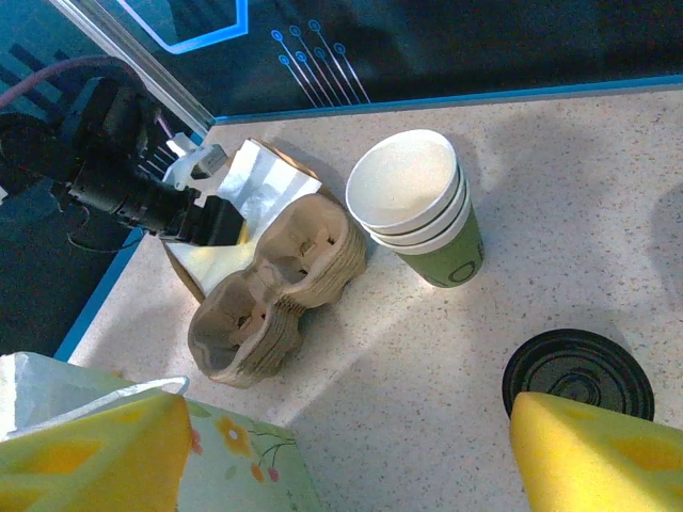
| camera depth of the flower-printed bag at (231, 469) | 0.298 metres |
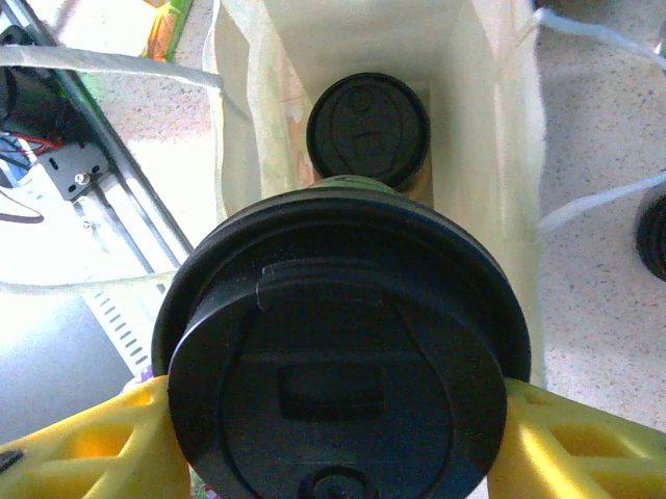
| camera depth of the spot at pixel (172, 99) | 0.432 metres |
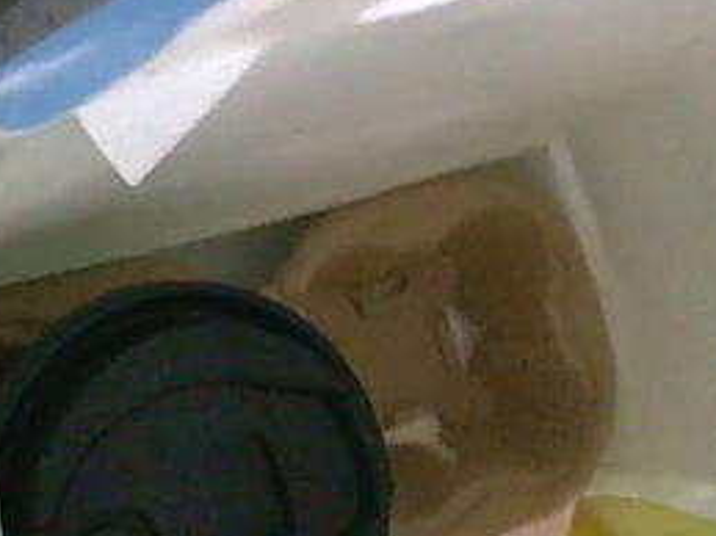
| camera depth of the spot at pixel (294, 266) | 0.323 metres |
